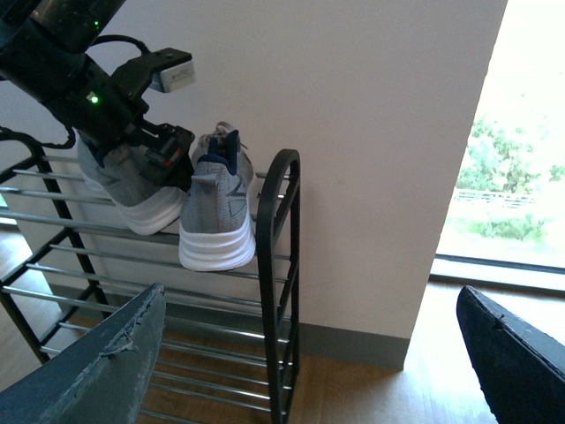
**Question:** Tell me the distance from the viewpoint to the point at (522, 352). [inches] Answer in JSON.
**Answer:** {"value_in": 3.0}

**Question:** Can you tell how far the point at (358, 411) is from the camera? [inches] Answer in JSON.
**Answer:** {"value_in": 29.4}

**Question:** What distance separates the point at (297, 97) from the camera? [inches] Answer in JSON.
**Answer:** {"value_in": 20.7}

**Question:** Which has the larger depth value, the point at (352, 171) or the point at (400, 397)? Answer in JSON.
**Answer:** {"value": "point at (400, 397)"}

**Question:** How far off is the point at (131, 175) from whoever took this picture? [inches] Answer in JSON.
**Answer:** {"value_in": 14.0}

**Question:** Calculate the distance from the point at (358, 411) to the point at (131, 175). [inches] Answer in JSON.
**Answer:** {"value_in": 26.8}

